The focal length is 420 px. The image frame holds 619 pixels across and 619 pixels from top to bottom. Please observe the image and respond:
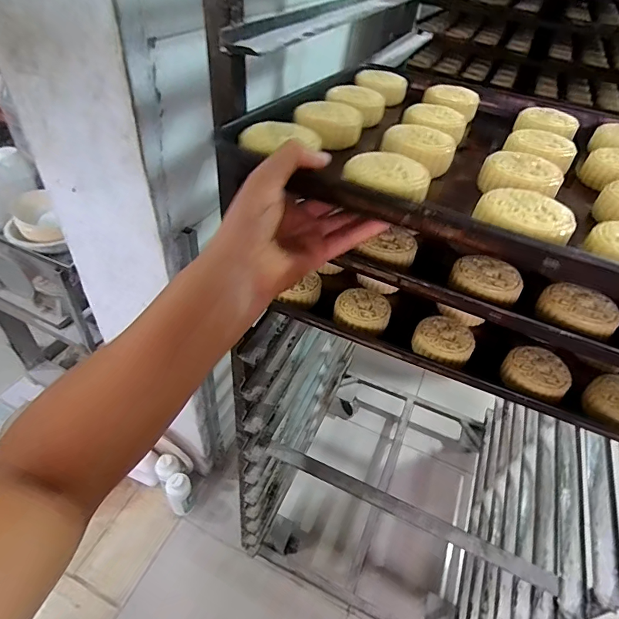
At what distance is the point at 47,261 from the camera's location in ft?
3.353

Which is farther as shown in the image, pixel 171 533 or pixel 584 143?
pixel 171 533

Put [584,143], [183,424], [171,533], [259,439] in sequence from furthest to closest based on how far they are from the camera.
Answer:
[171,533] > [183,424] > [259,439] > [584,143]

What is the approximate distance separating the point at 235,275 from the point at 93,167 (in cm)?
62.2

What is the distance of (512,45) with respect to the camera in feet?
4.129

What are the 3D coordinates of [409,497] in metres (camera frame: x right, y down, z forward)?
(0.353, 0.662, 1.469)

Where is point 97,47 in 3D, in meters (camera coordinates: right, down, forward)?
(-0.298, -0.369, 0.586)

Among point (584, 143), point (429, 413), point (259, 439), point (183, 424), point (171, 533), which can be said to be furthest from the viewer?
point (429, 413)

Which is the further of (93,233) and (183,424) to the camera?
(183,424)

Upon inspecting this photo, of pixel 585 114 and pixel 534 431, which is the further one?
pixel 534 431

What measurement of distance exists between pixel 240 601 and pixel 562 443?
1031 millimetres

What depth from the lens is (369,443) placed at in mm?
1616

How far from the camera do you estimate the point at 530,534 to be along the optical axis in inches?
34.73

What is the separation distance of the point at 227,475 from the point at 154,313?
1299mm

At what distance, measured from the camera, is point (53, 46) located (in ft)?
2.013

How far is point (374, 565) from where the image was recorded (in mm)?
1306

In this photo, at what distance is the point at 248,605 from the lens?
1.258m

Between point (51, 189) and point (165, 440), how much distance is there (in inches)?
32.04

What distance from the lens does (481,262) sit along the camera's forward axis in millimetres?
424

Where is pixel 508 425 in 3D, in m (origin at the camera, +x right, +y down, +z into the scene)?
(0.605, 0.353, 1.267)

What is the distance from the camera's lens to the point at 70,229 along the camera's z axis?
2.954 feet

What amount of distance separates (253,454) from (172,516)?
2.591 feet

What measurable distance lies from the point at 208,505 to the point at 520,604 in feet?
3.148
